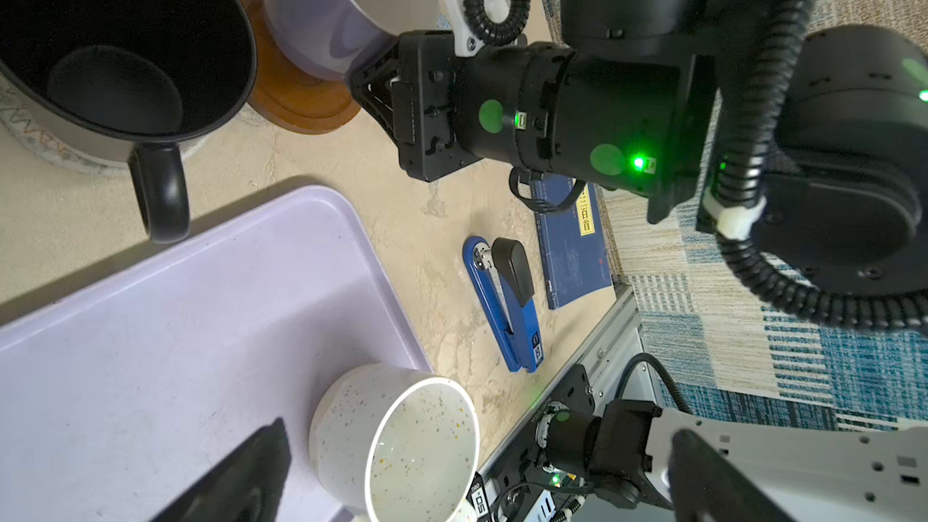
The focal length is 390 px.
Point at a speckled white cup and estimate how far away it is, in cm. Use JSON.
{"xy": [364, 445], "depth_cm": 22.3}
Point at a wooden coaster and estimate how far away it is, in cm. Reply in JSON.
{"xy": [309, 106], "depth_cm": 29.8}
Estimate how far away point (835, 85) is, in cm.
12.8
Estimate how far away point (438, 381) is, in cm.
25.5
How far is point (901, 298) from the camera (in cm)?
12.5
